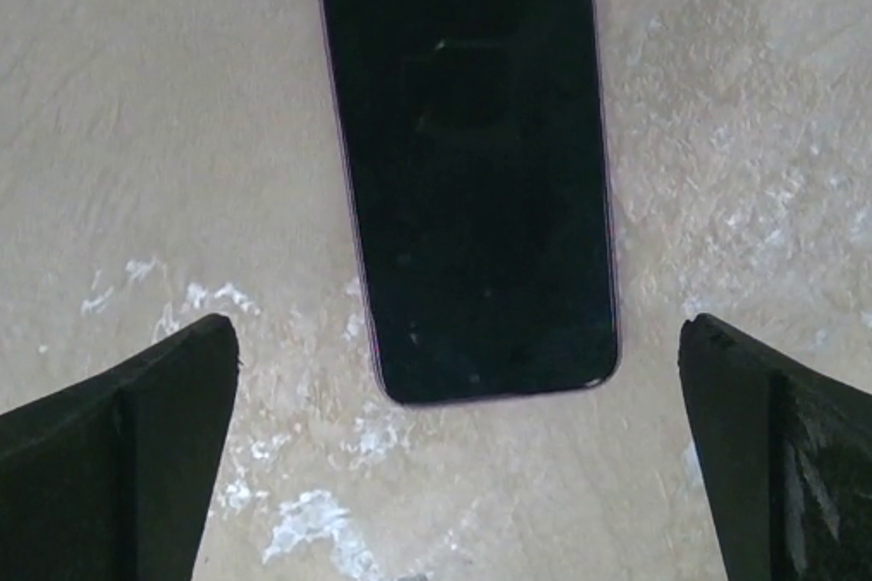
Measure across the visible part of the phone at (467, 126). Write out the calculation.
True size ~ 7.1 cm
Endpoints: (342, 142), (600, 111)
Apparent size = sqrt((600 - 342)**2 + (142 - 111)**2) = 260 px
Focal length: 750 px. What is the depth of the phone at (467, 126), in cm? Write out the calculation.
Depth = focal length * true size / apparent size = 750 * 7.1 / 260 = 20.5 cm
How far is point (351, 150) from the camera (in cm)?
20.7
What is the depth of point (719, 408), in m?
0.127
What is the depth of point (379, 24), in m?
0.200
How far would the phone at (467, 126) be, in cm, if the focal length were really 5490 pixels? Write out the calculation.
Depth = focal length * true size / apparent size = 5490 * 7.1 / 260 = 149.9 cm
